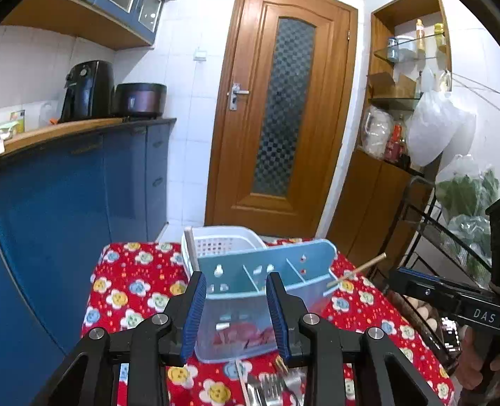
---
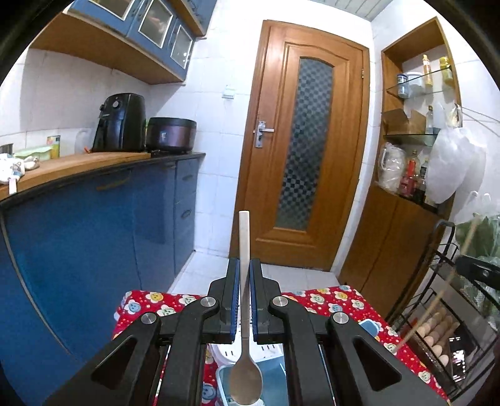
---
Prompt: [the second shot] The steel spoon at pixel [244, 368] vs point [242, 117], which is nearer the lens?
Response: steel spoon at pixel [244, 368]

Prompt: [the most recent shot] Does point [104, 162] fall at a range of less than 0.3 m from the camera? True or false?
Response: False.

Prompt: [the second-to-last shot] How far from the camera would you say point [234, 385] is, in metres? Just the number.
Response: 0.2

